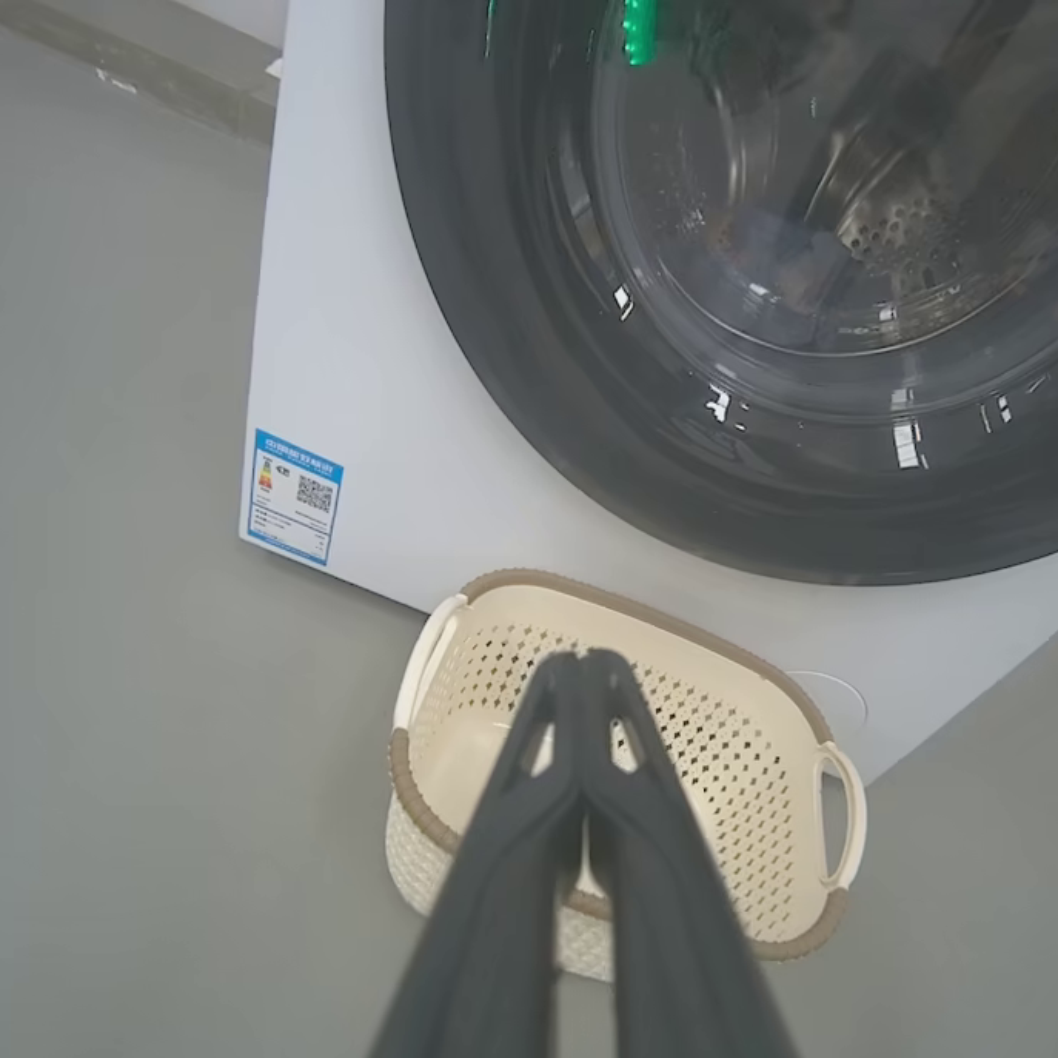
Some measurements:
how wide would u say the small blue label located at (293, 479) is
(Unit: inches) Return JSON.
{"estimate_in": 2.5}
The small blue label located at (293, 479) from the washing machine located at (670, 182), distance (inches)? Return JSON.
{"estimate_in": 12.7}
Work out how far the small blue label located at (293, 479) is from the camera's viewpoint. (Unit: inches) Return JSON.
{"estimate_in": 20.7}
